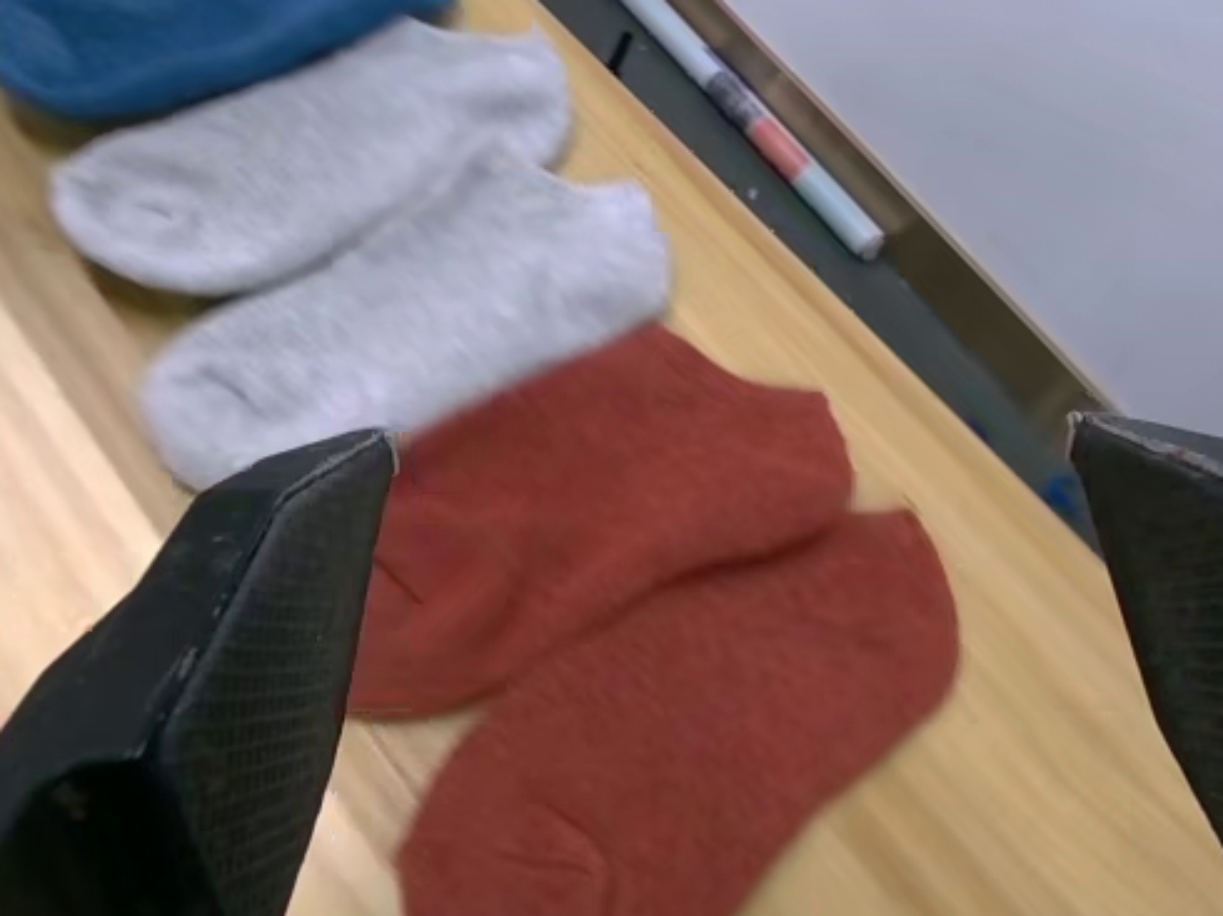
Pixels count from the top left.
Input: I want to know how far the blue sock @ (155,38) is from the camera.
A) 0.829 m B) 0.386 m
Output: B
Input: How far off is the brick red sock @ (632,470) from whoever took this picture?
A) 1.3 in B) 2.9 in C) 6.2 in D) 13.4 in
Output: D
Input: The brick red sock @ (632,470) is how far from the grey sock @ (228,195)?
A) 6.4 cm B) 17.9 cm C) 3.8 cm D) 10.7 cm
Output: B
